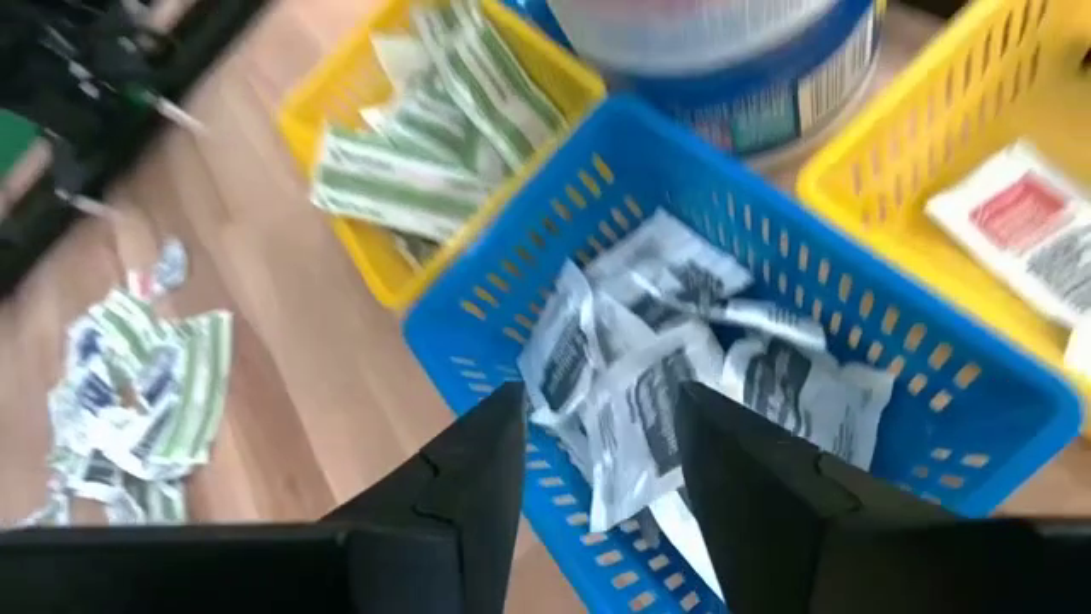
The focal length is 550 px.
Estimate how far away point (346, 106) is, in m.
0.288
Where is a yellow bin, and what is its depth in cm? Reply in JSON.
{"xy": [346, 86], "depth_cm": 28.2}
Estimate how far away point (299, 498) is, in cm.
26.5
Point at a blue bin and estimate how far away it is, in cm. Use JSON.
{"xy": [982, 411], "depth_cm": 13.4}
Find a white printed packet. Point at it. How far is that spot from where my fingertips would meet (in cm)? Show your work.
Where the fingertips would meet: pixel (609, 400), depth ≈ 10.9 cm
White printed packet: pixel (631, 410), depth ≈ 16.6 cm
Ahead = object depth − fingertip depth = 16.6 − 10.9 = 5.7 cm
Right of the fingertips ≈ 1.2 cm
Down from the fingertips ≈ 1.3 cm
Total distance = √(ahead² + right² + down²) = √(5.7² + 1.2² + 1.3²) = 6.0 cm
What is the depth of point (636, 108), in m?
0.179
